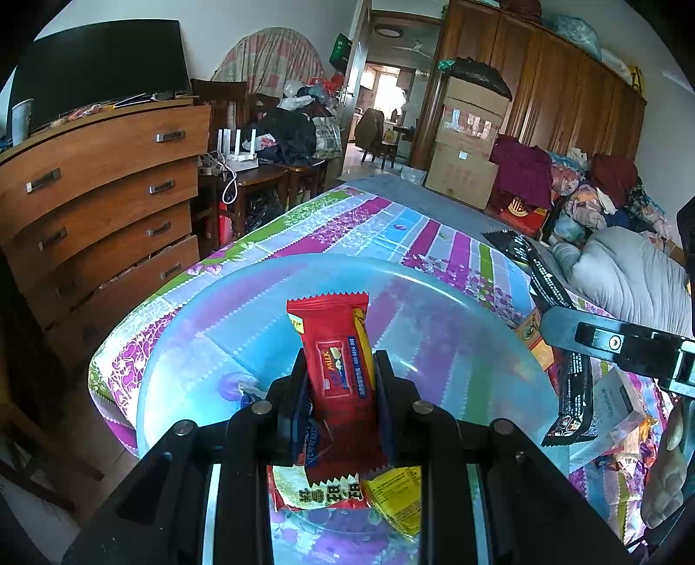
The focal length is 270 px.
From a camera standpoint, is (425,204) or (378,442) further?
(425,204)

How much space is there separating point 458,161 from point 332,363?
1.742 meters

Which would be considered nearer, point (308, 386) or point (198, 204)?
point (308, 386)

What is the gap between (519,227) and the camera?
1.477 meters

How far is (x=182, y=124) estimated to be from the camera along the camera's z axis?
0.602m

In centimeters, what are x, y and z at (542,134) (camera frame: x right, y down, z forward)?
(152.0, -119.6, 138.1)

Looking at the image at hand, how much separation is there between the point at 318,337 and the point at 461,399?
29.9 cm

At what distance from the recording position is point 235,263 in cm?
44.3

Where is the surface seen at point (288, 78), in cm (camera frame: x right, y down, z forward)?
(-43.2, -158.0, 150.5)

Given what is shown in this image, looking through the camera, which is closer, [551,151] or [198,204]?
[198,204]

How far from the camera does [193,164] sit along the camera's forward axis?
2.515 feet

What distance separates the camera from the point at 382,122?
365.9 centimetres

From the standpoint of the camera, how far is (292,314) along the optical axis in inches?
4.32

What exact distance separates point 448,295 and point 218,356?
0.280 meters

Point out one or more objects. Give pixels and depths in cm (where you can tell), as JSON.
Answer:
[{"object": "big clear blue plastic bowl", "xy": [456, 304]}, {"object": "red-and-yellow packet", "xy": [334, 406], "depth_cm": 9.1}, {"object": "red milk-candy packet", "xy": [337, 357], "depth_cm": 10.0}]

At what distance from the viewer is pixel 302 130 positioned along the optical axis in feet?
4.968

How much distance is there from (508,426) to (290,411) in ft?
0.223

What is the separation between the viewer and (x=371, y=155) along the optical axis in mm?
4162
